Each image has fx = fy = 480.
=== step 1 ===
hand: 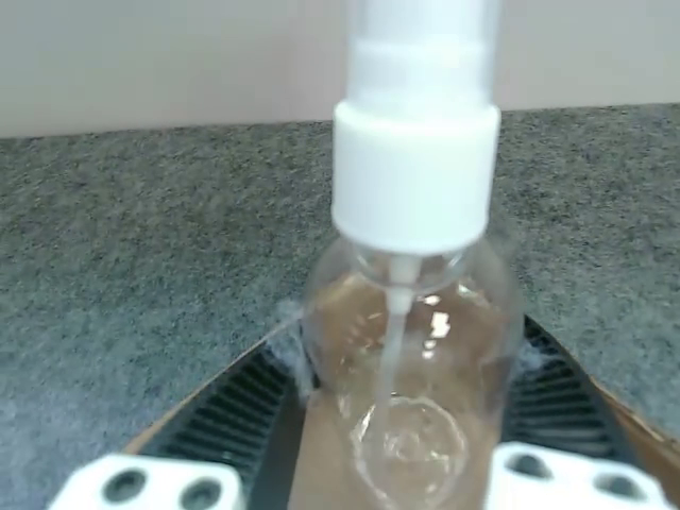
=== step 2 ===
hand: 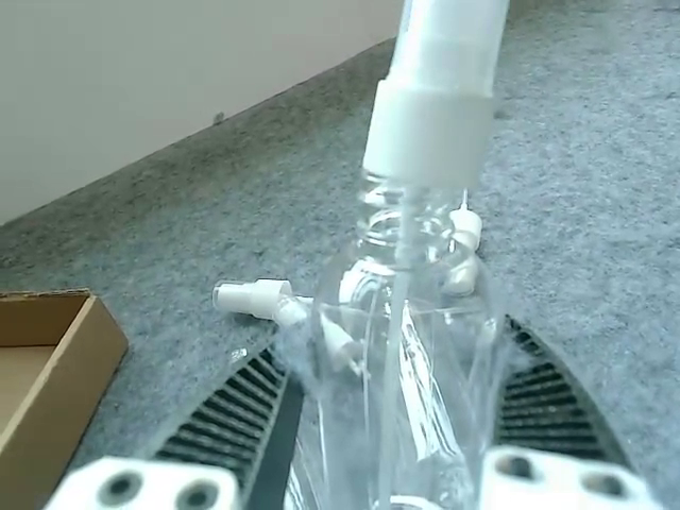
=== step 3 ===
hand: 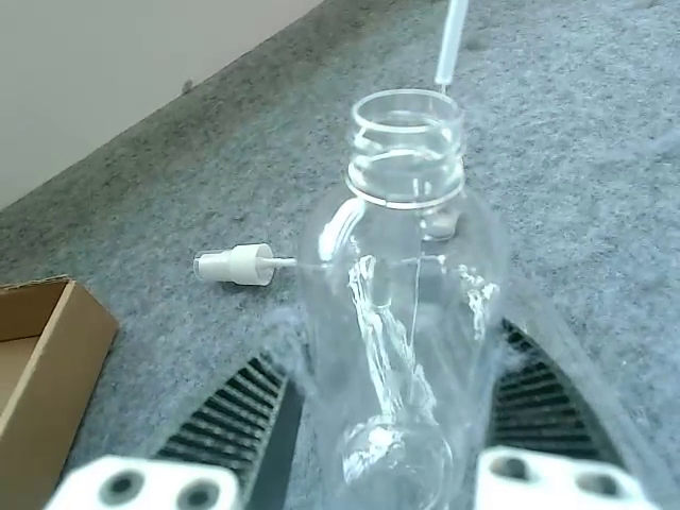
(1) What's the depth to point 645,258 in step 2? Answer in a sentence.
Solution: The z-distance from the camera to point 645,258 in step 2 is 25.1 cm.
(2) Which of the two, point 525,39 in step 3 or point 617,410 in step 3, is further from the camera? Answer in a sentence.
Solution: Checking point 525,39 in step 3 against point 617,410 in step 3, the farther from the camera turns out to be point 525,39 in step 3.
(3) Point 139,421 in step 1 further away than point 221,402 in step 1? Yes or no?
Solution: Yes
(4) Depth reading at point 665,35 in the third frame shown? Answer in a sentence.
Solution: The camera is separated from point 665,35 in the third frame shown by 30.4 cm.
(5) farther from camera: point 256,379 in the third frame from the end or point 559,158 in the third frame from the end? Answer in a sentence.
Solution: As for point 256,379 in the third frame from the end and point 559,158 in the third frame from the end, the farther away is point 559,158 in the third frame from the end.
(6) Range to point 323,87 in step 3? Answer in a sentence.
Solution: The camera is separated from point 323,87 in step 3 by 39.0 cm.
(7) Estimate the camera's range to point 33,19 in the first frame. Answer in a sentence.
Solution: The range from the camera to point 33,19 in the first frame is 23.7 cm.
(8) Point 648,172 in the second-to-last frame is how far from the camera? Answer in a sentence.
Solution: In camera coordinates, point 648,172 in the second-to-last frame has a depth of 30.2 cm.
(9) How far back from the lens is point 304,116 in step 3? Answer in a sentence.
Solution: Point 304,116 in step 3 appears at a camera distance of 36.9 cm.
